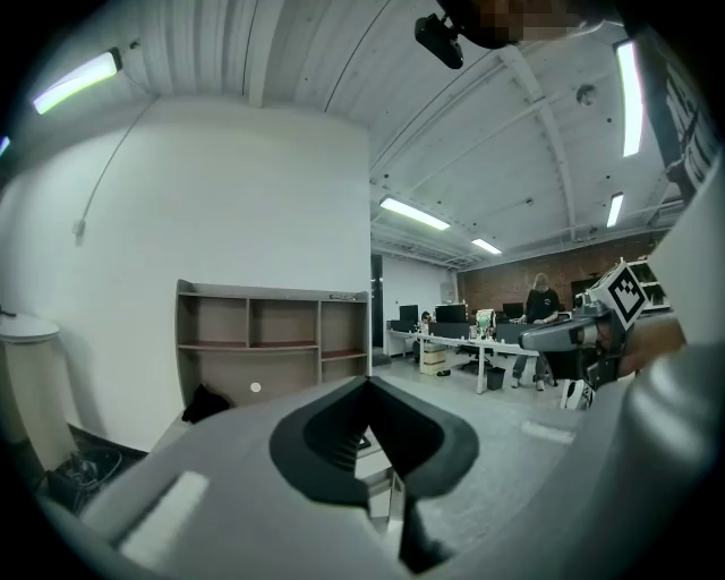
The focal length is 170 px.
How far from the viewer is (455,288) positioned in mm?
5364

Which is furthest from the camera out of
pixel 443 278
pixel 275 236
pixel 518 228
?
pixel 443 278

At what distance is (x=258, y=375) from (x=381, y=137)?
2.178 meters

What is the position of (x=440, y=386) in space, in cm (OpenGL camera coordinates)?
(118.3, -149.1, -233.9)

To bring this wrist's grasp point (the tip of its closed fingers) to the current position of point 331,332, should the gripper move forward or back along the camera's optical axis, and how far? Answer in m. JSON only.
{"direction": "forward", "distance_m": 0.793}

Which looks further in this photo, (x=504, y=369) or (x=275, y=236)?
(x=504, y=369)

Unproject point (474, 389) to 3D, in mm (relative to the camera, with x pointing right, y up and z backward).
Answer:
(1639, -1460, -2089)

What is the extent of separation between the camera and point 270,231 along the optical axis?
791 mm

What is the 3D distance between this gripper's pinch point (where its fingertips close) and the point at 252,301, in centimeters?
76.3

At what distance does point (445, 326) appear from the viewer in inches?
102.03

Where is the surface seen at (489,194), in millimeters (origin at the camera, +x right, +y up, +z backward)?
(1869, 1455, -1998)

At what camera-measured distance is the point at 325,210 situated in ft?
3.117

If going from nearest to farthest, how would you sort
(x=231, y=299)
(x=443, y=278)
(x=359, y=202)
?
1. (x=231, y=299)
2. (x=359, y=202)
3. (x=443, y=278)

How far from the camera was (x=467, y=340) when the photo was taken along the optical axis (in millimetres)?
2205

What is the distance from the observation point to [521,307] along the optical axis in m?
3.293

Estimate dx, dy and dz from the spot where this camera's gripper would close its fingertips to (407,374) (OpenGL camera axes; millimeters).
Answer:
(791, -1492, -2839)

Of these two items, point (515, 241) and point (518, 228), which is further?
point (515, 241)

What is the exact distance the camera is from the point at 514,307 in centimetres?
345.2

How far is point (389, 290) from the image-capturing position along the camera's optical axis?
162.92 inches

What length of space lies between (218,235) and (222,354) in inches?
22.51

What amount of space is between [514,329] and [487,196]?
194.7 centimetres

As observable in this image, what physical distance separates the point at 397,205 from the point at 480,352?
2.216 metres

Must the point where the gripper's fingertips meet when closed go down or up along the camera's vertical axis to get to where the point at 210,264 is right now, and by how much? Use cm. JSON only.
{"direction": "up", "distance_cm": 18.2}

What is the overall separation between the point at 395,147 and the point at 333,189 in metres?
1.123

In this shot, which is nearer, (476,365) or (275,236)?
(275,236)

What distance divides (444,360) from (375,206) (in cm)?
305.1

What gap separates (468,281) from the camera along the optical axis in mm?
5052
